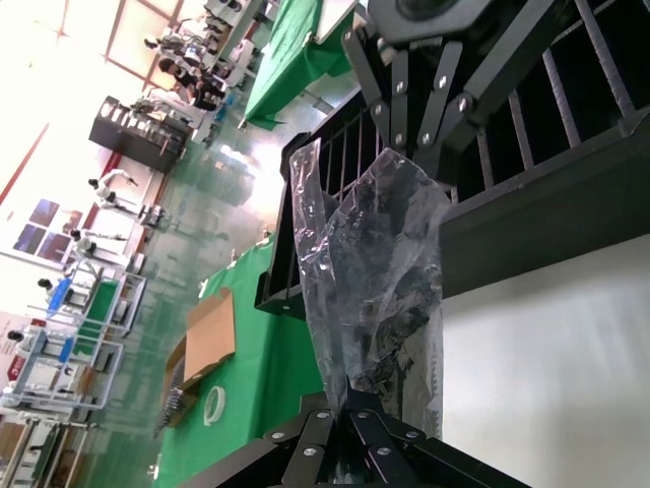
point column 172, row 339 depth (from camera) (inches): 168
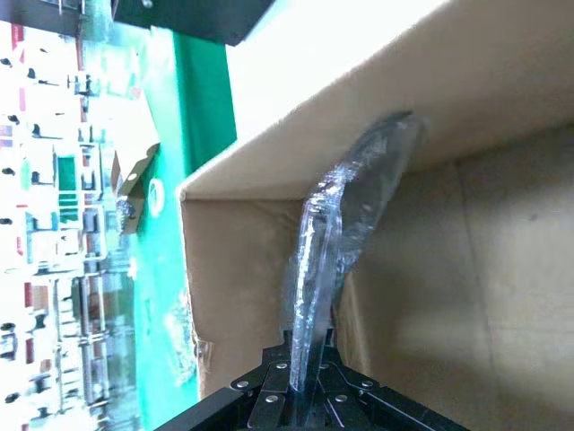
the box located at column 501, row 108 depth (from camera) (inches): 6
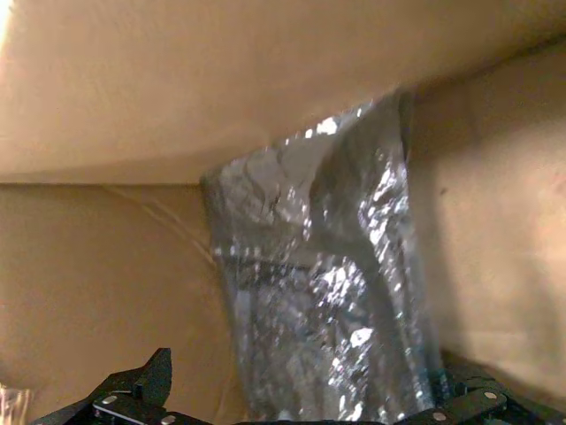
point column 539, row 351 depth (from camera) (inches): 6
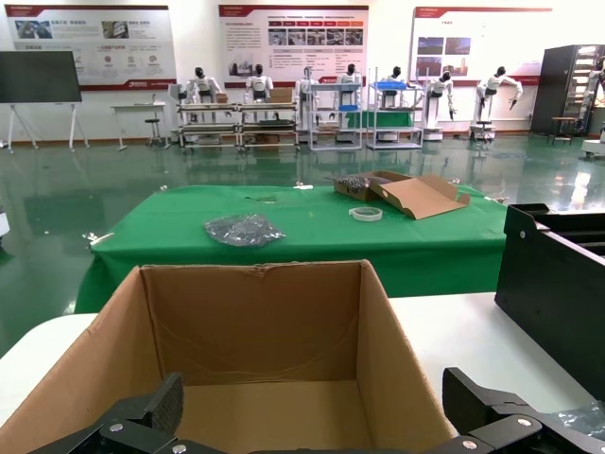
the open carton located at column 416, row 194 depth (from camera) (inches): 46
